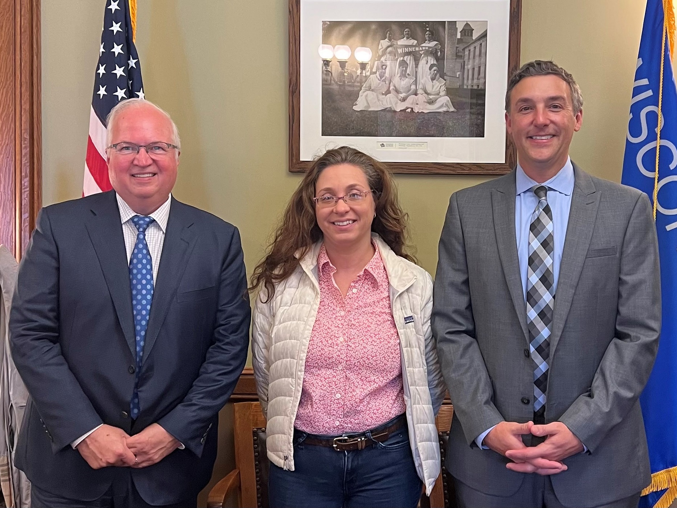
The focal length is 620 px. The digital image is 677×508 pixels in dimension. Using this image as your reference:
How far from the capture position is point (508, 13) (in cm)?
250

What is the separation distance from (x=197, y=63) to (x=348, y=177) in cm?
110

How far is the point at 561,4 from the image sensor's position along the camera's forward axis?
2.52 metres

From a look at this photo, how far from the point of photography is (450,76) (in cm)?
254

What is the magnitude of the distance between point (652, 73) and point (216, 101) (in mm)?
1720

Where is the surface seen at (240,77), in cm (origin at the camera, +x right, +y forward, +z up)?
(-41, 262, 74)

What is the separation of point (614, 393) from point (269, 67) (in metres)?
1.82

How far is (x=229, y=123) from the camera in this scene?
2.63m

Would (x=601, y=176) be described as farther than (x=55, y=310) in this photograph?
Yes

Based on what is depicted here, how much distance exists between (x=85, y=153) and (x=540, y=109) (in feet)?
6.28

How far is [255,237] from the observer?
2670 mm

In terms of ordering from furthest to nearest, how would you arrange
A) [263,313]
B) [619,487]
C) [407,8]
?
[407,8] → [263,313] → [619,487]

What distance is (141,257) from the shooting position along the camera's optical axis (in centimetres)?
181

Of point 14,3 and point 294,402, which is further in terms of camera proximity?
point 14,3

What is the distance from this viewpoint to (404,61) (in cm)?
254

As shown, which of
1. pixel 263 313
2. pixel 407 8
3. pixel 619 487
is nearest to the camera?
pixel 619 487

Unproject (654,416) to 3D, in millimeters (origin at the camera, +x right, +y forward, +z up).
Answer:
(1163, 2272, -598)

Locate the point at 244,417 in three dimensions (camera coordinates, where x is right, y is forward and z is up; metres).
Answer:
(-0.37, 2.46, -0.65)

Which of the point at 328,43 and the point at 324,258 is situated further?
the point at 328,43

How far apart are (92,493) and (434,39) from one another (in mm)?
2042

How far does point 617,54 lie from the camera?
253 cm

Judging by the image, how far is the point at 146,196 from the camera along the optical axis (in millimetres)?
1814

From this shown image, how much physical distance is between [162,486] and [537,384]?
1.10m
